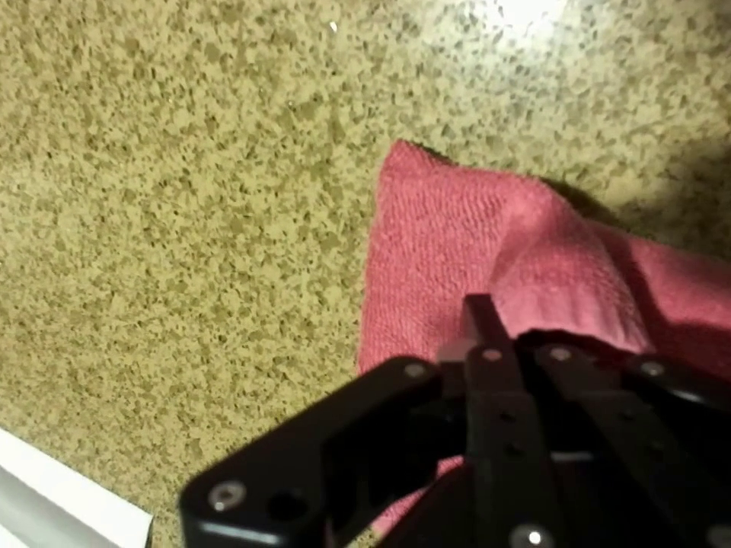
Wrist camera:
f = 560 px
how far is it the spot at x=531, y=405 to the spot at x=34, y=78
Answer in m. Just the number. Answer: 0.290
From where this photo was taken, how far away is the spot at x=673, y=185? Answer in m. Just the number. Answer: 0.175
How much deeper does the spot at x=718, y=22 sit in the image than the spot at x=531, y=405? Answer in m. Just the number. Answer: 0.058
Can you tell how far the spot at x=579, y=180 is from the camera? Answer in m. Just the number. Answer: 0.187
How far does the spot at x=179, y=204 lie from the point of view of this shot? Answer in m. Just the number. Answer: 0.267
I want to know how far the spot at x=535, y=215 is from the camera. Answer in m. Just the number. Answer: 0.177
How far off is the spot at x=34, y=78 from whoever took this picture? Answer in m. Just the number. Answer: 0.282
